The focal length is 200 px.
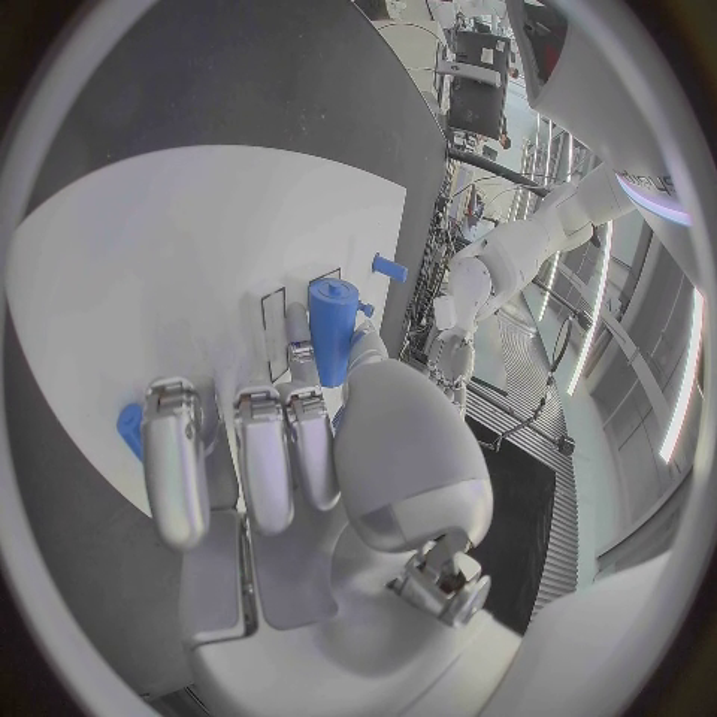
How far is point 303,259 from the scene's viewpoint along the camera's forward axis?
0.143 metres

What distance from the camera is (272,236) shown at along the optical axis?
0.364ft

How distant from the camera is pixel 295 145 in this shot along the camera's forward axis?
0.319 ft

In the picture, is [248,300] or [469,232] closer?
[248,300]

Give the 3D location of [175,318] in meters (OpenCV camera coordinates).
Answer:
(-0.085, -0.015, 0.075)

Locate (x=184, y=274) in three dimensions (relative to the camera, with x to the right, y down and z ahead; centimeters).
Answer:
(-7.8, -3.1, 7.2)

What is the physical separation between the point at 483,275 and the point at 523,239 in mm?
130

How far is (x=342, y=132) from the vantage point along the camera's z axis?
0.125m

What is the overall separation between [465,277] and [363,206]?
0.216m

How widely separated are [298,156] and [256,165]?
0.109ft

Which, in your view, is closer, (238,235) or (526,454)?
(238,235)

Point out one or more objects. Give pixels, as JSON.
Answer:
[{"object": "blue peg", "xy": [333, 324]}]

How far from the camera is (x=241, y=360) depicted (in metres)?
0.121

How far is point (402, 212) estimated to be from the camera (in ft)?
0.987

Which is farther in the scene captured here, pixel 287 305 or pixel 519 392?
pixel 519 392

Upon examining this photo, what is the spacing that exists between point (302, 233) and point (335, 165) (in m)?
0.057

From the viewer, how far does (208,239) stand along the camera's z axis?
77mm

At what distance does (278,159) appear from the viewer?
0.092 metres
